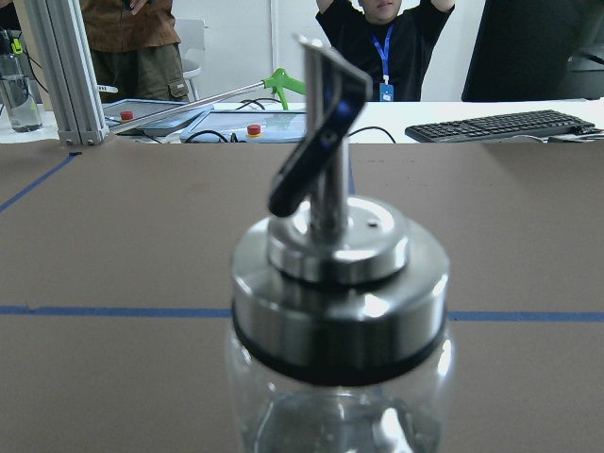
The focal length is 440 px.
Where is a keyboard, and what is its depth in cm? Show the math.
Position in the image: (542, 123)
Opposite edges: (409, 135), (582, 120)
Size in pixels = sqrt((582 - 409)^2 + (135 - 120)^2) = 174 px
Actual size: about 43.4 cm
Distance = focal length * actual size / size in pixels = 440 * 43.4 / 174 = 109.7 cm
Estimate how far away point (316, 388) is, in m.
0.103
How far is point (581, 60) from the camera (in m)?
0.748
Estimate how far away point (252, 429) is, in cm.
12.6
